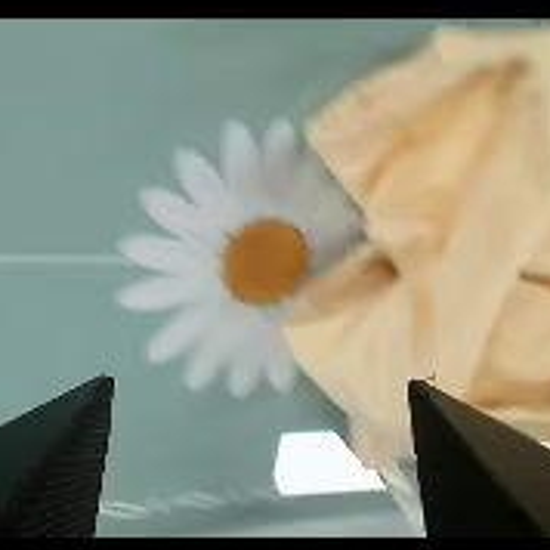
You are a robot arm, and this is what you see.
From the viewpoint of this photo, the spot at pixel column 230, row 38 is 29.4 cm away.
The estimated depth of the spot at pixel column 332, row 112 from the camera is 31.2 cm.
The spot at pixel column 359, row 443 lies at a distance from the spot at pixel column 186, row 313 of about 10.7 cm.
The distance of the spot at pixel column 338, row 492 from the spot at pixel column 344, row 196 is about 14.0 cm.
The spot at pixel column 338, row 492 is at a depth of 34.9 cm.
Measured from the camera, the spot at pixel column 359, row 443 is 34.7 cm away.
